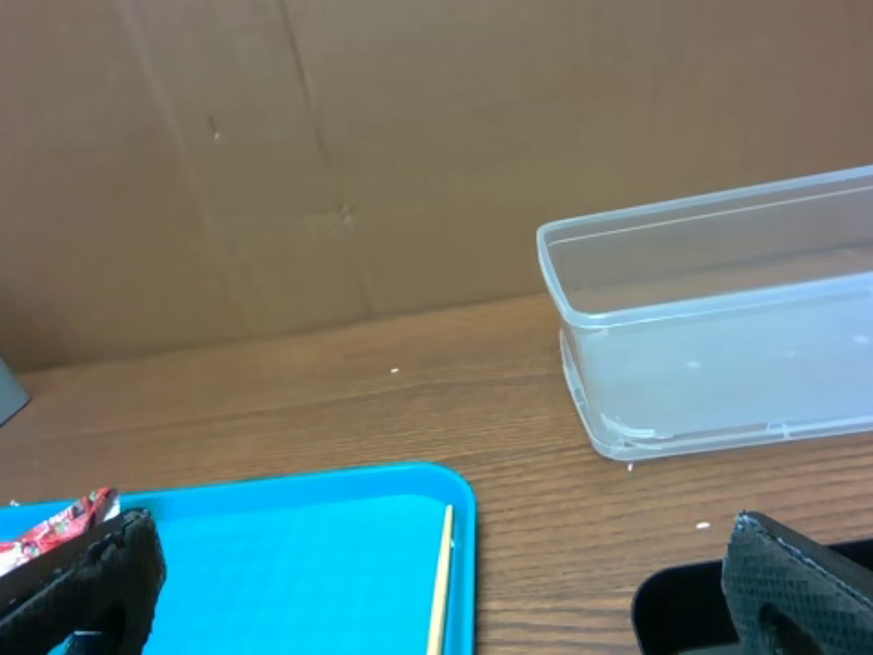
The z-distance from the camera to the chopstick seen at (448,521) is 35 cm.
